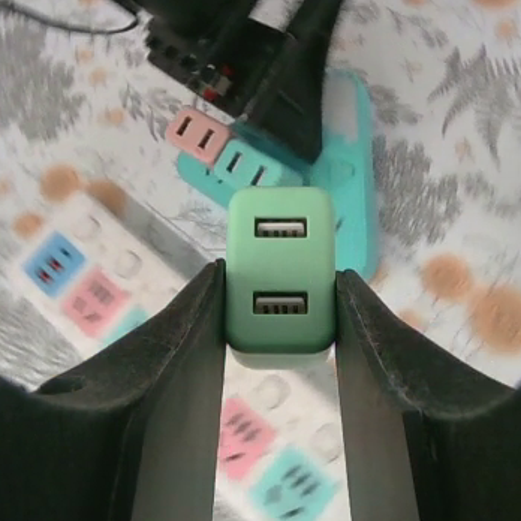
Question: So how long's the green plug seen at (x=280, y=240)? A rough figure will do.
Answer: About 40 mm.

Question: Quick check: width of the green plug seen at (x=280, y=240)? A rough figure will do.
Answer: It's about 24 mm across.

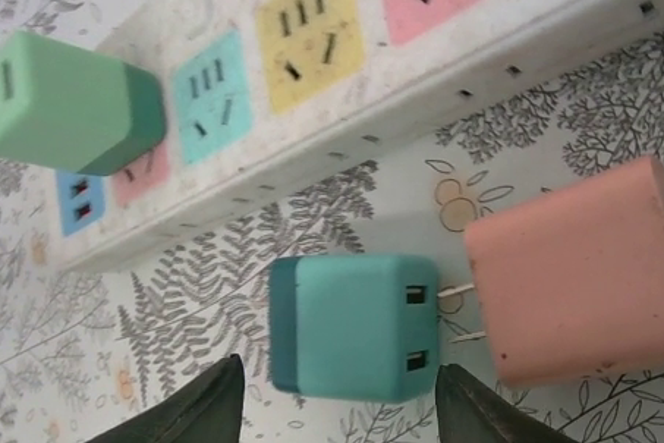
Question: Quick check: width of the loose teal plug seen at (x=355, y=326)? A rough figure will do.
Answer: It's about 49 mm across.

